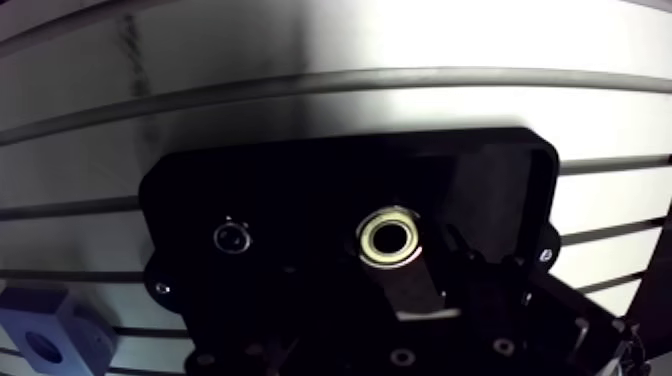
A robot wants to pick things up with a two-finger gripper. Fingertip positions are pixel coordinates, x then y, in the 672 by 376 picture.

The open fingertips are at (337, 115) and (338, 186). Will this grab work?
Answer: Yes

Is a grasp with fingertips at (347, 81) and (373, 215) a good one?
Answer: Yes

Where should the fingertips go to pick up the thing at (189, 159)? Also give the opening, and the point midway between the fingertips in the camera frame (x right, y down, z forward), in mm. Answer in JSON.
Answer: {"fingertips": [[348, 111], [355, 190]], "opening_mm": 36, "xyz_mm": [13, -18, 168]}

